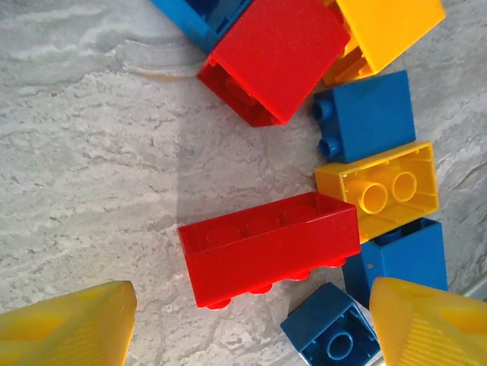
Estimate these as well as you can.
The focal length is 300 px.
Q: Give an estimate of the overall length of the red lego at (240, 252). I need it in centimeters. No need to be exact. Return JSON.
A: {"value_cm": 6}
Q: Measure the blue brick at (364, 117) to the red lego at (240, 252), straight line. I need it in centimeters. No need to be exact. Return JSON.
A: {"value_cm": 8}
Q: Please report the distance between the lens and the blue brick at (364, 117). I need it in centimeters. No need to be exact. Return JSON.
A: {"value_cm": 12}
